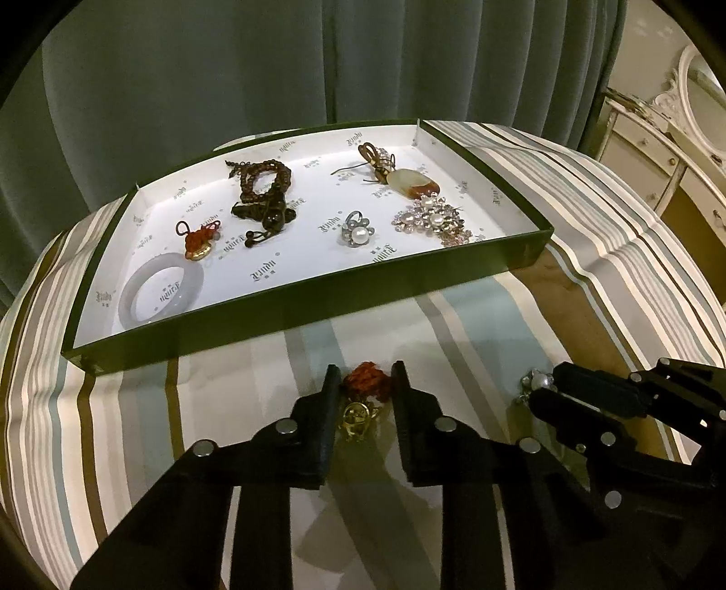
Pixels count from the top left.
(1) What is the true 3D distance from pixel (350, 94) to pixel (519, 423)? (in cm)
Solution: I'd say 67.9 cm.
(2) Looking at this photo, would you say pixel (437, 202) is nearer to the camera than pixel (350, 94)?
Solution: yes
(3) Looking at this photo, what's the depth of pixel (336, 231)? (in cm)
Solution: It's roughly 19.0 cm from the lens.
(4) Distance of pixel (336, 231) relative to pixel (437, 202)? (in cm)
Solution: About 7.7 cm apart.
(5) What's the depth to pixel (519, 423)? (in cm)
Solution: Roughly 11.3 cm.
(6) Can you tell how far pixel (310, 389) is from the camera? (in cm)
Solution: It's roughly 12.4 cm from the lens.
